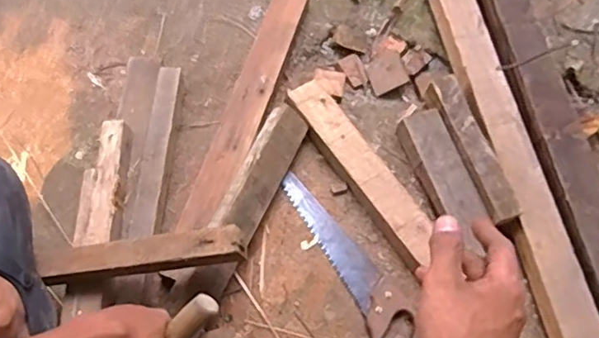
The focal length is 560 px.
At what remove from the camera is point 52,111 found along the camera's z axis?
955 mm

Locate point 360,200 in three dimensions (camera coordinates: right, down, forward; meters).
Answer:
(0.096, 0.053, 0.952)

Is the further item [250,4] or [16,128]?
[250,4]

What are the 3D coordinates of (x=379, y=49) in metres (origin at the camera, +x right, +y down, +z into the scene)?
(0.138, -0.213, 1.082)

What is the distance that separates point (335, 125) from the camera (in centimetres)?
95.6

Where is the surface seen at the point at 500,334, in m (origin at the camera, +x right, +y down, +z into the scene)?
(0.130, 0.110, 0.394)

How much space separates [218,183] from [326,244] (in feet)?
0.65

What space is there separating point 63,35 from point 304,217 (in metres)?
0.56

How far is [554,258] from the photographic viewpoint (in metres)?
0.89

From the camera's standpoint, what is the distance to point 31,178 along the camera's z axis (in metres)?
0.90

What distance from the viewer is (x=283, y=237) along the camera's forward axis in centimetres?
91.0

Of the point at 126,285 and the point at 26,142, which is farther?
the point at 26,142

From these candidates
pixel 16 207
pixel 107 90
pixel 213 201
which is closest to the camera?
pixel 16 207

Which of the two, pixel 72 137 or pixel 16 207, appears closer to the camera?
pixel 16 207

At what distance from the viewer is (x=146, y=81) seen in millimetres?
942

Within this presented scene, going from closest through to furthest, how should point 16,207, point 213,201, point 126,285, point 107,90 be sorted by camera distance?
1. point 16,207
2. point 126,285
3. point 213,201
4. point 107,90

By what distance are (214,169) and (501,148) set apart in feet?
1.48

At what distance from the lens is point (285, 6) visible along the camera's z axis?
1.02 metres

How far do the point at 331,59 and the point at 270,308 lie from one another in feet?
1.57

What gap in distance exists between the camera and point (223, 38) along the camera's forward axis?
1049mm

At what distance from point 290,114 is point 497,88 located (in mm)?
340

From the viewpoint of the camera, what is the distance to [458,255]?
1.390ft

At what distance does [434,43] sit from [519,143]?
0.26 m
